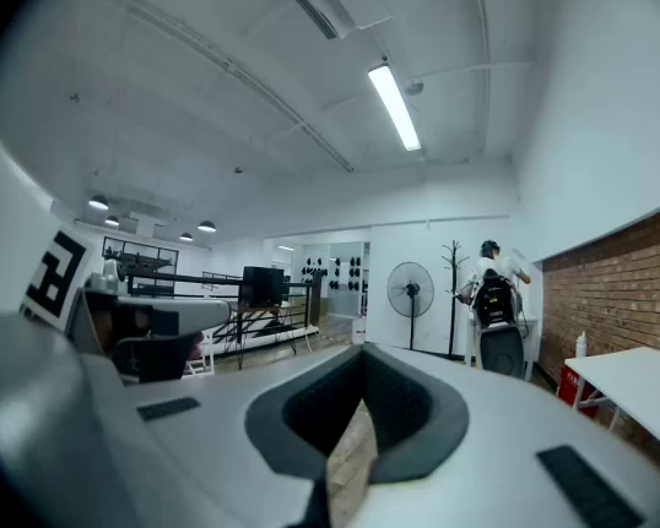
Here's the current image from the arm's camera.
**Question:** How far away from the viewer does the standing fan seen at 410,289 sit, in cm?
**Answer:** It's about 240.2 centimeters away.

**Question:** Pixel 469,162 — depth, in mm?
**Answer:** It's roughly 2155 millimeters from the lens.

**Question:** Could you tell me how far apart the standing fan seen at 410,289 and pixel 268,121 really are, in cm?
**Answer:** About 339.1 centimeters, straight-line.

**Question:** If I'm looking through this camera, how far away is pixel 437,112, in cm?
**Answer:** Roughly 164.1 centimeters from the viewpoint.

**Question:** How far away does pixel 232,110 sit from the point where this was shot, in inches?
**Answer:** It's roughly 86.9 inches from the lens.

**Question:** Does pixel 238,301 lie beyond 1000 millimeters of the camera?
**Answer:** yes

